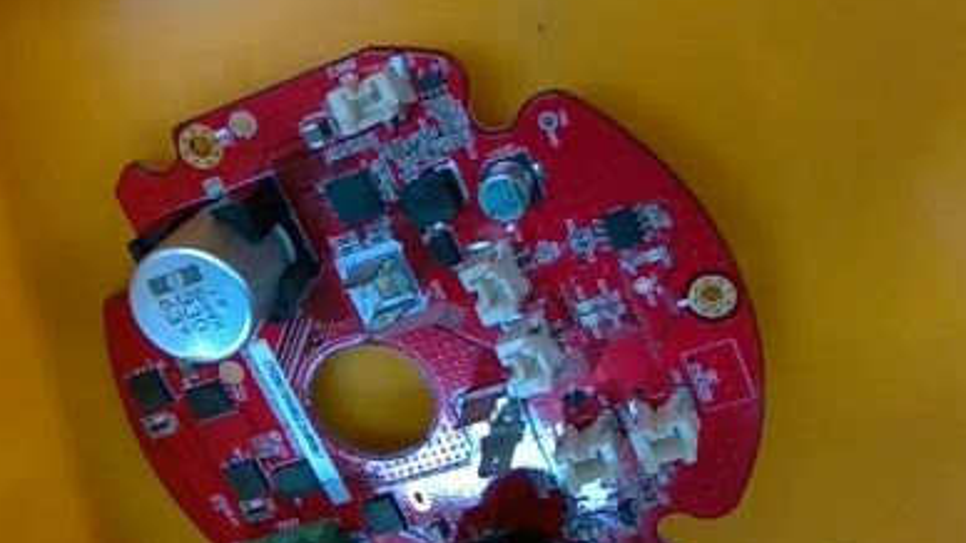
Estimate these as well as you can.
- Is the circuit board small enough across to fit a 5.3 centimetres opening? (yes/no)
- No.
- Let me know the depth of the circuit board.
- Its depth is about 13.3 centimetres.
